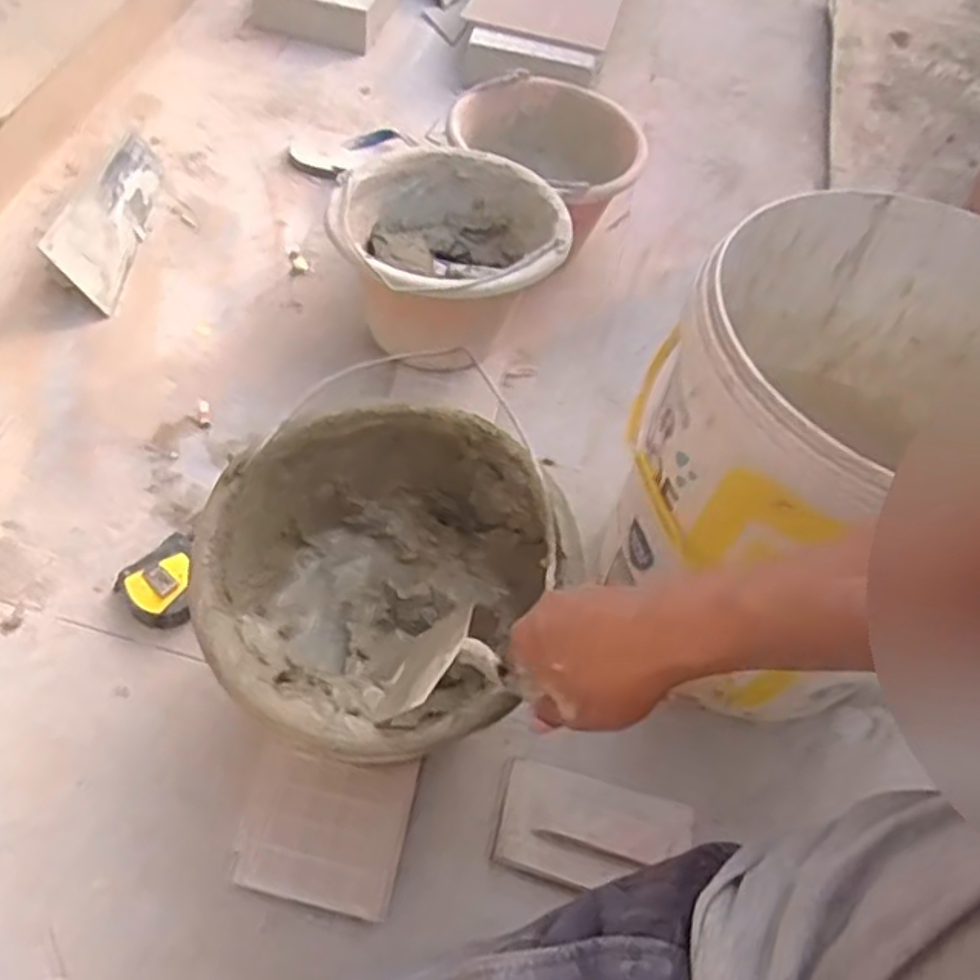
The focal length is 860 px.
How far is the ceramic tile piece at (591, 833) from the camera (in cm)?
67.6
